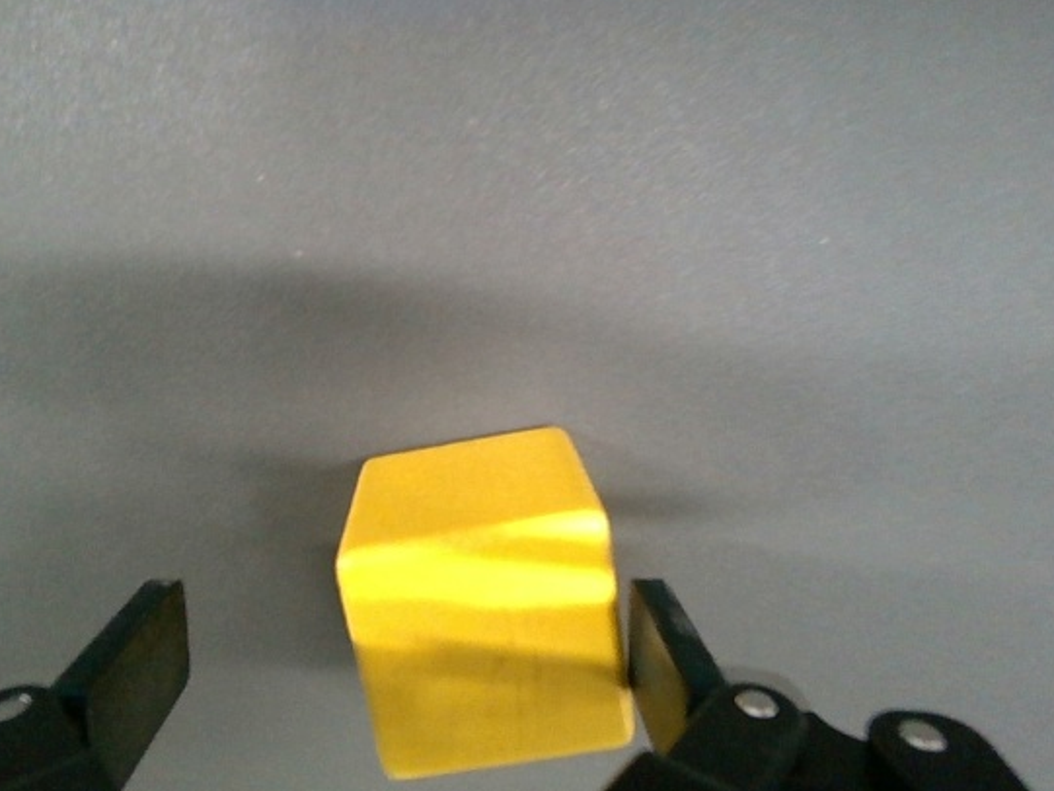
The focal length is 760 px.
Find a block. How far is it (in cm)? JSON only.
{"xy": [478, 585], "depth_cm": 12.9}
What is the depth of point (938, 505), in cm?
18.2
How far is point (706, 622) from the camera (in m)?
0.187
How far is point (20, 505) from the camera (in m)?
0.179
